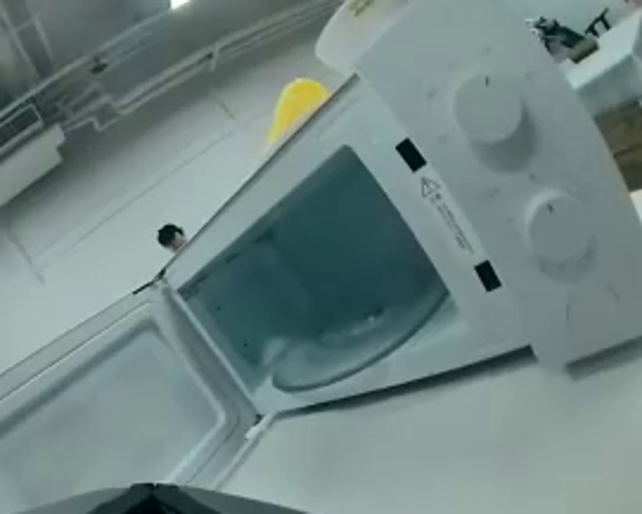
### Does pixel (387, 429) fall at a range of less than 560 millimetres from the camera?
yes

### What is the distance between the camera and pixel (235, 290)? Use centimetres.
53.5 centimetres

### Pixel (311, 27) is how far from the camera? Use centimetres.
422.9 centimetres

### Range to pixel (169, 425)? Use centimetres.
35.8 centimetres

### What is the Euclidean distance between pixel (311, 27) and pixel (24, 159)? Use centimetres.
355.8 centimetres

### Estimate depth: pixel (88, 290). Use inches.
110.9 inches

